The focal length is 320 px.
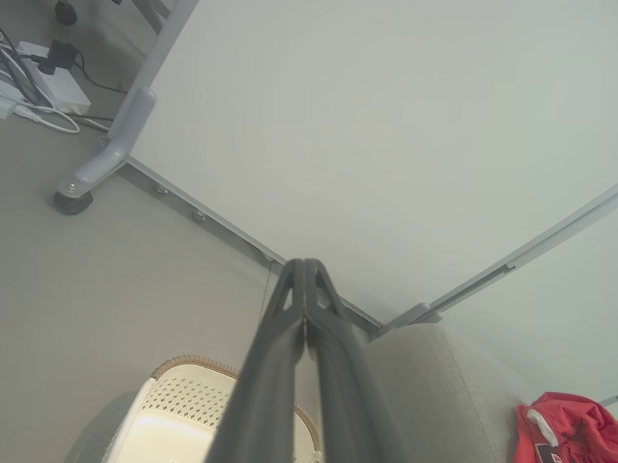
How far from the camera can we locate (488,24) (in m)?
0.54

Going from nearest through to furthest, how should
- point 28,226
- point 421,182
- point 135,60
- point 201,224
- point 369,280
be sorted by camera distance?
point 28,226, point 421,182, point 201,224, point 369,280, point 135,60

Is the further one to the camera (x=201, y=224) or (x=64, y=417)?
(x=201, y=224)

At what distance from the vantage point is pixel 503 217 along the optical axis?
796 millimetres

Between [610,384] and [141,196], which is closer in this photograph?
[141,196]

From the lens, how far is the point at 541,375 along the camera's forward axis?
120.5 cm

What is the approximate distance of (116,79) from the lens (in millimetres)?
1032

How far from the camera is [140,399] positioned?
343mm

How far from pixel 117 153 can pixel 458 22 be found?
2.366 ft

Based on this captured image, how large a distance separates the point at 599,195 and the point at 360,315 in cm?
72.1

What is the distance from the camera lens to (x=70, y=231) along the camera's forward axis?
0.58 m

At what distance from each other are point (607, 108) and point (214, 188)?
2.845ft

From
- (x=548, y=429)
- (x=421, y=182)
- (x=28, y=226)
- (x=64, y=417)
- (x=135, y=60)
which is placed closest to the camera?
(x=64, y=417)

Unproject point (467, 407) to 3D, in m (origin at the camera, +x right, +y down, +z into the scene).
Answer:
(0.263, 0.293, 0.524)

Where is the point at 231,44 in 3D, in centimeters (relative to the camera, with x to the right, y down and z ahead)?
(-14.4, -34.7, 56.9)

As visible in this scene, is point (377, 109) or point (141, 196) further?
point (141, 196)

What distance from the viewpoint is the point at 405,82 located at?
606 millimetres

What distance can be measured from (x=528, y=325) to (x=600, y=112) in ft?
2.32

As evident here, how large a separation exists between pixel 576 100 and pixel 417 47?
0.35 metres

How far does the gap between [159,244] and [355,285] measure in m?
0.55

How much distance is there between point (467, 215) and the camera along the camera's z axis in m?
0.79

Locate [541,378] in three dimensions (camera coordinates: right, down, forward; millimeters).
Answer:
(911, 578, 1221)

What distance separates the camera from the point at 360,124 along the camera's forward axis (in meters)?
0.66
